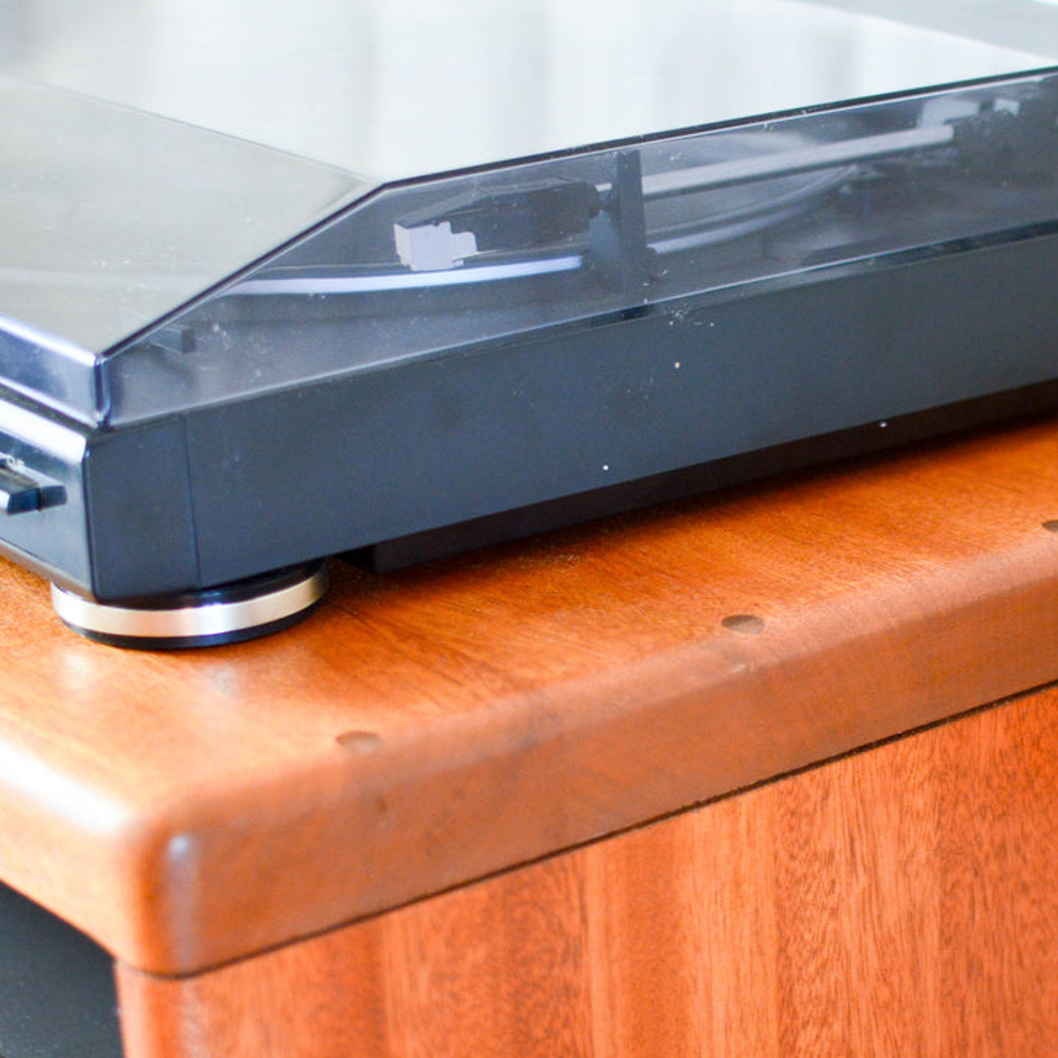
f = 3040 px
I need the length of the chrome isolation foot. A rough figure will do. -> 54 millimeters.
